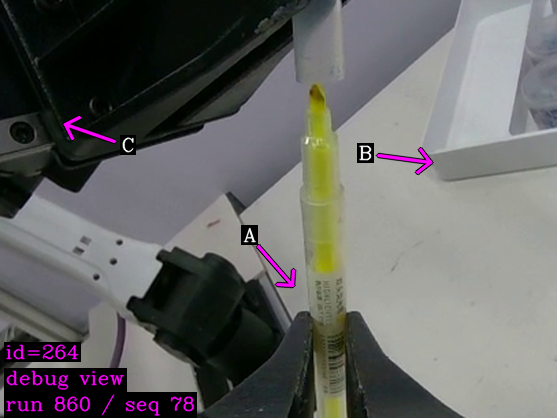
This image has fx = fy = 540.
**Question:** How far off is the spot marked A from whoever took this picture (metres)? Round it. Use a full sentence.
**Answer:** Seen from the camera, the spot marked A lies at a depth of 0.59 m.

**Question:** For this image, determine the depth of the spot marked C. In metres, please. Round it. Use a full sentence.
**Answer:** From the lens, the spot marked C is about 0.14 m away.

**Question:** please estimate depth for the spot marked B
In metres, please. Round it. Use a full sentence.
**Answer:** From the viewpoint of this photo, the spot marked B is 0.53 m away.

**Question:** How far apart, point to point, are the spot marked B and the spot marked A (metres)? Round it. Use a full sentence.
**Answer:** The Euclidean distance from the spot marked B to the spot marked A measures 0.20 m.

